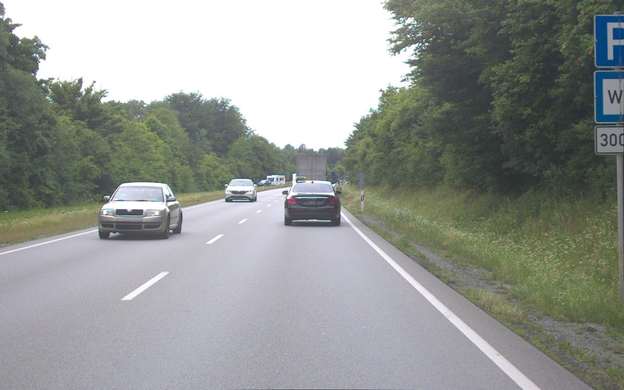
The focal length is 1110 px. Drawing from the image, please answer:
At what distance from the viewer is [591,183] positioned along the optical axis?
29.0 meters

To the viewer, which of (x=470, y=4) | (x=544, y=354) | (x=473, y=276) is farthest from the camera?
(x=470, y=4)

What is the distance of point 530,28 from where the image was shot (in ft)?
91.6

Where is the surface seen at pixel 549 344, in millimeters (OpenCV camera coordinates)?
(2197, 1405, 10229)

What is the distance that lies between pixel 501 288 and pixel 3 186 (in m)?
38.8

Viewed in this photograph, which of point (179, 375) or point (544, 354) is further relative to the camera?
point (544, 354)

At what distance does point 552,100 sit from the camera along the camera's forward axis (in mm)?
29926

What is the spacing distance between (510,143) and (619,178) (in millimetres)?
11092

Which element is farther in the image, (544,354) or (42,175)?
(42,175)

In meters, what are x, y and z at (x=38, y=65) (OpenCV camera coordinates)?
(-16.87, -7.73, 69.27)

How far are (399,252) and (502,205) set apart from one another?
639 inches

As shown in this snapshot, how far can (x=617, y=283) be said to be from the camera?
17.5 m

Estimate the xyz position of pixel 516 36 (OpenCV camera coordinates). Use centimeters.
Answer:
(531, -395, 2867)

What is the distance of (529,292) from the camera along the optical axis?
14567mm

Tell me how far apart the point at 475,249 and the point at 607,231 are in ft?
8.73

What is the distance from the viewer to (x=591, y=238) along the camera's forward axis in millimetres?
22390

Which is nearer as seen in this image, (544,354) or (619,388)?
(619,388)

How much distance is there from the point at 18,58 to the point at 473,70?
123ft

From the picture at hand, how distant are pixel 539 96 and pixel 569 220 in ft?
10.4

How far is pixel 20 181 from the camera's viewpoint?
6153 cm

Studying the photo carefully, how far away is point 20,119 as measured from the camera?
201ft

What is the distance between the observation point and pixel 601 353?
1009 cm

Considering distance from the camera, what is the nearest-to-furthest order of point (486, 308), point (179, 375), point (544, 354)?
point (179, 375) → point (544, 354) → point (486, 308)
